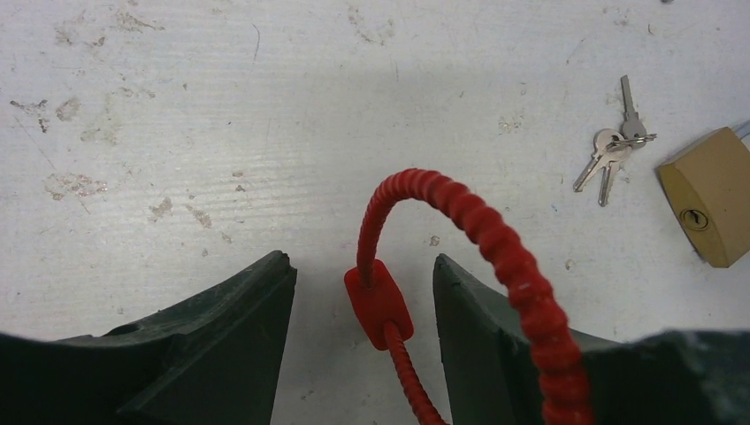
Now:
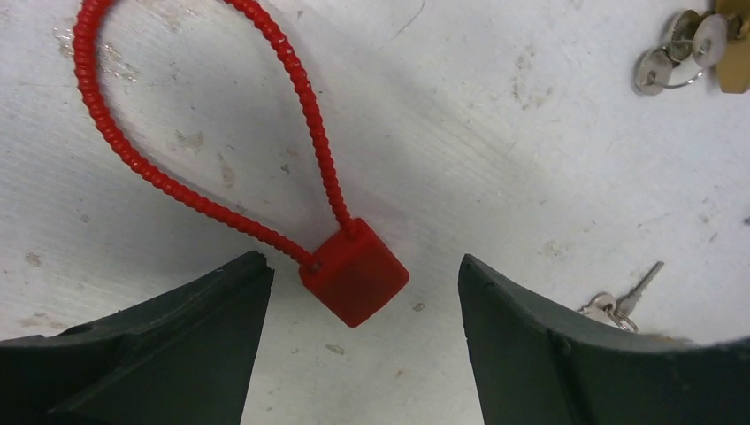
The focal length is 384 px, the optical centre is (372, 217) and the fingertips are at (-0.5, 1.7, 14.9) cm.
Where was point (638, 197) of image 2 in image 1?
[541, 43]
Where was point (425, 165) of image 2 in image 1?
[341, 123]
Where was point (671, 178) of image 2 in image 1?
[555, 14]
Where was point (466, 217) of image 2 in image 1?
[408, 142]
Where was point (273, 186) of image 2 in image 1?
[240, 206]
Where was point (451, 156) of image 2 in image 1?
[356, 106]
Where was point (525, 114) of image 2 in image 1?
[387, 47]
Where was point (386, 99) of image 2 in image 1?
[277, 99]
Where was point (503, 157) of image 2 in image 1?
[397, 82]
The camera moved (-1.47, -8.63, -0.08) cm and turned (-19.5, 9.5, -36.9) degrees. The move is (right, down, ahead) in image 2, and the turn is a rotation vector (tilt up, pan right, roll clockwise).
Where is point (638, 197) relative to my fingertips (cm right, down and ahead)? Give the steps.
Same point in image 1: (541, 43)
Lens distortion: small
Without the rotation = (541, 43) rotated by (19.5, -9.5, 36.9) degrees = (612, 29)
Disparity in y = 29 - 197 = -168 px
Pixels from centre = 29 - 217 = -188 px
Depth = (focal length * move down - pixels from centre * move ahead) / disparity = (384 * (-8.63) - (-188) * (-0.08)) / (-168) = (-3313.92 - 15.04) / (-168) = -3328.96 / (-168) = 19.8 cm
Right of the camera ~ 13.9 cm
Down from the camera ~ -1.1 cm
Offset = (right, down, depth) - fingertips = (13.9, -1.1, 19.8) - (-0.5, 1.7, 14.9) = (14.4, -2.8, 4.9) cm
Is that point where the fingertips would close? no
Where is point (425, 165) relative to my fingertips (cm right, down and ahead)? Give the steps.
Same point in image 1: (341, 123)
Lens distortion: small
Without the rotation = (341, 123) rotated by (19.5, -9.5, 36.9) degrees = (390, -50)
Disparity in y = -50 - 165 = -215 px
Pixels from centre = -50 - 217 = -267 px
Depth = (focal length * move down - pixels from centre * move ahead) / disparity = (384 * (-8.63) - (-267) * (-0.08)) / (-215) = (-3313.92 - 21.36) / (-215) = -3335.28 / (-215) = 15.5 cm
Right of the camera = (x - centre x) * depth / focal length = (425 - 372) * 15.5 / 384 = 2.1 cm
Down from the camera = (y - centre y) * depth / focal length = (165 - 217) * 15.5 / 384 = -2.1 cm
Offset = (right, down, depth) - fingertips = (2.1, -2.1, 15.5) - (-0.5, 1.7, 14.9) = (2.6, -3.8, 0.6) cm
Is that point where the fingertips would close? no
